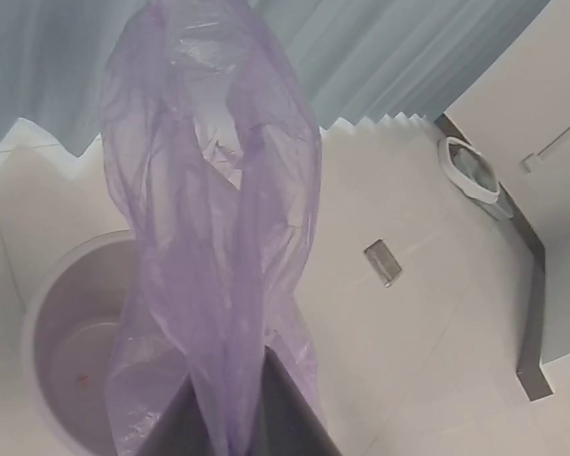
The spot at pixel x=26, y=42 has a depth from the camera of 35 cm.
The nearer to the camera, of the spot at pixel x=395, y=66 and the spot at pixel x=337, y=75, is the spot at pixel x=337, y=75.
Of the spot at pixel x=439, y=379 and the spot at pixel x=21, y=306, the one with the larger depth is the spot at pixel x=439, y=379.
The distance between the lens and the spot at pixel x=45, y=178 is 50 cm.
